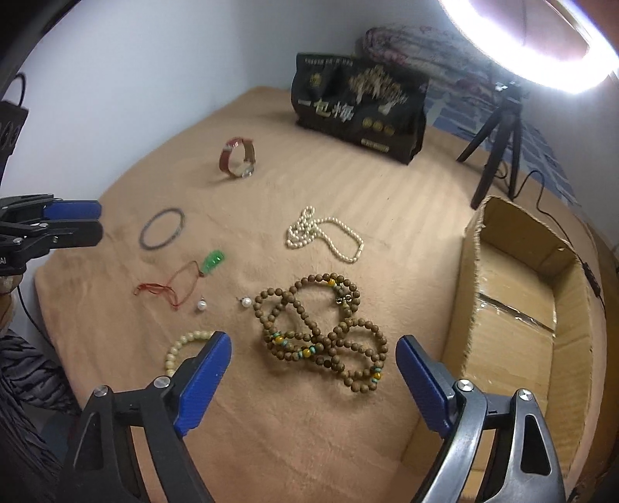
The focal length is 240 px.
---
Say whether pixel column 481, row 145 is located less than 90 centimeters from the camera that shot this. Yes.
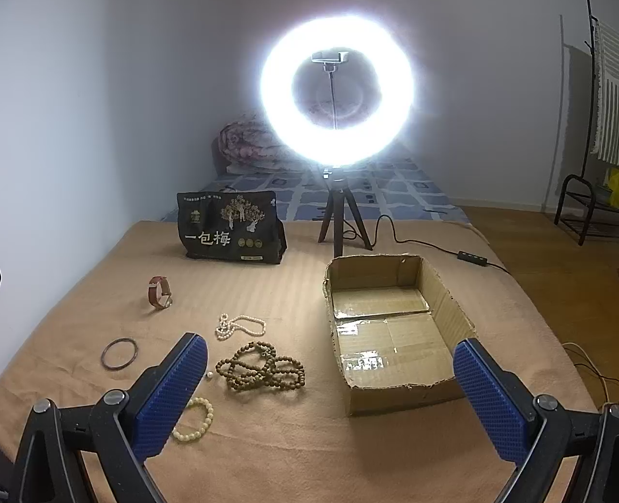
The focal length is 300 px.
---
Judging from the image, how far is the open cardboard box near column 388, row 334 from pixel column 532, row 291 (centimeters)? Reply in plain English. Around 101.1 centimeters, point to point.
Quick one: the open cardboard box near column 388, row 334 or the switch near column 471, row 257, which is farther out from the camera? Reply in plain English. The more distant is the switch.
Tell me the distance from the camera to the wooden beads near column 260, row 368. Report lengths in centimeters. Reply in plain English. Around 37.4 centimeters.
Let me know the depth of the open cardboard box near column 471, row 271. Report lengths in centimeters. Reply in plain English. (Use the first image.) Estimated at 15.7 centimeters.
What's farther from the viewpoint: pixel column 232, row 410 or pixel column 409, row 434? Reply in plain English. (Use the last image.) The farther one is pixel column 232, row 410.
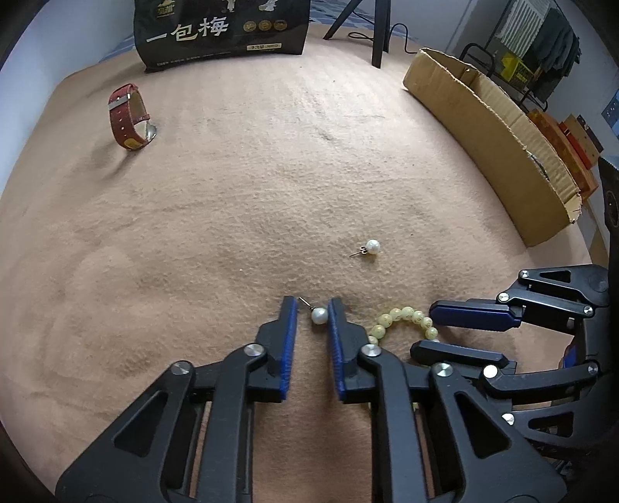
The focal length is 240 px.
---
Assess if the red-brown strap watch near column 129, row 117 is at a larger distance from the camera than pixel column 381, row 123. No.
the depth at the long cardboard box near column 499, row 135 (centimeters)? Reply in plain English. Close to 15.4 centimeters.
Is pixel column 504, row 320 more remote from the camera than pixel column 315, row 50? No.
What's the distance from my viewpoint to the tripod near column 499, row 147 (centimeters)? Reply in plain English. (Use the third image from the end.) It's about 21.7 centimeters away.
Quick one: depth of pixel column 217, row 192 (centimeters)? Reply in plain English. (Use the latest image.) It's about 14.1 centimeters away.
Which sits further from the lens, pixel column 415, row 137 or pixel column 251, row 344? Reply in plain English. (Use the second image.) I think pixel column 415, row 137.
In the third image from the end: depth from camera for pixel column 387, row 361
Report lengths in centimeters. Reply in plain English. Looks like 17.4 centimeters.
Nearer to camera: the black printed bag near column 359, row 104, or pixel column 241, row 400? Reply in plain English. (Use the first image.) The nearer one is pixel column 241, row 400.
